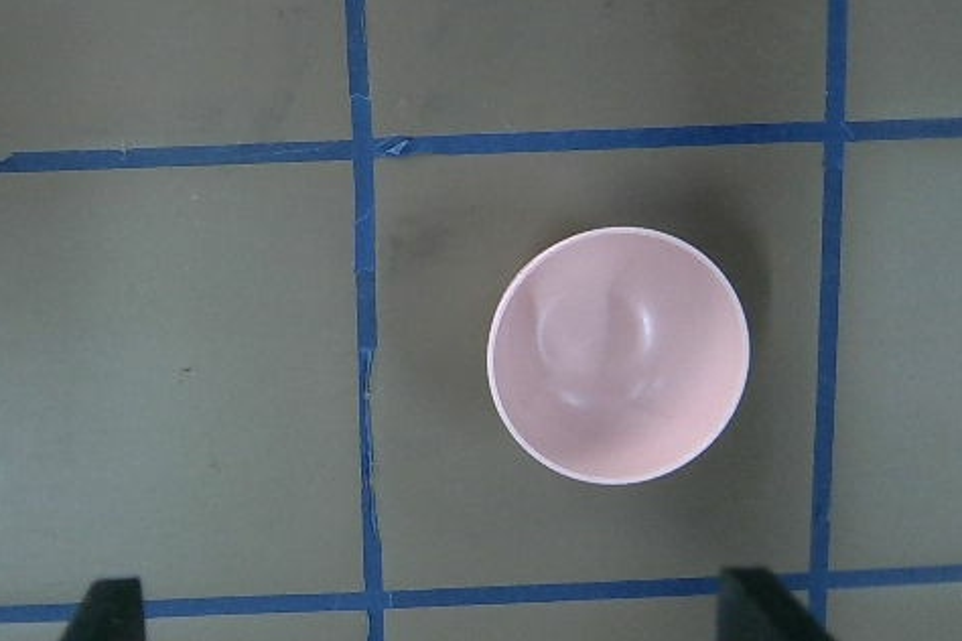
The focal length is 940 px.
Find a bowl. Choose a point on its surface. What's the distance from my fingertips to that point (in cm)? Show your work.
Where the fingertips would meet: pixel (425, 595), depth ~ 16.0 cm
Bowl: pixel (620, 333), depth ~ 47.2 cm
Forward = object depth - fingertip depth = 47.2 - 16.0 = 31.2 cm
Right of the fingertips ~ 12.1 cm
Down from the fingertips ~ -1.9 cm
Distance = sqrt(forward**2 + right**2 + down**2) = sqrt(31.2**2 + 12.1**2 + (-1.9)**2) = 33.5 cm
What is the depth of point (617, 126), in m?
0.462
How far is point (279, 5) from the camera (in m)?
0.452
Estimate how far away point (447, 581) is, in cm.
49.4
